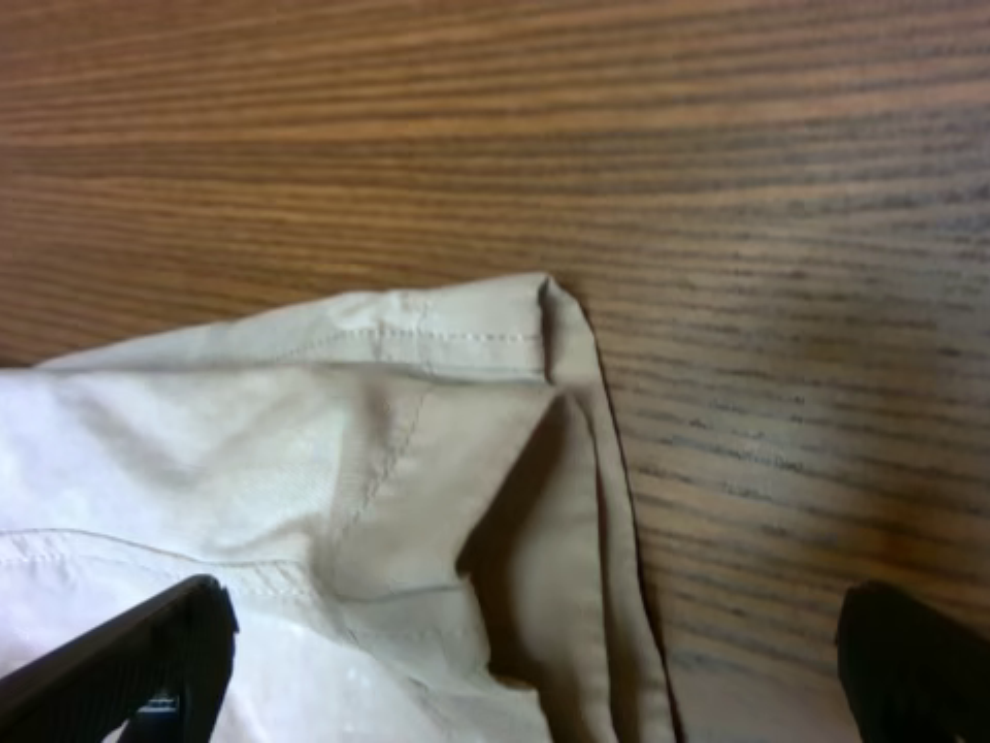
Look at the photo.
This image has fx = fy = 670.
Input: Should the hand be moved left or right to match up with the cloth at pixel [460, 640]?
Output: left
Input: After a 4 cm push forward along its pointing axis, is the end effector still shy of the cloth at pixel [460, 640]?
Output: no
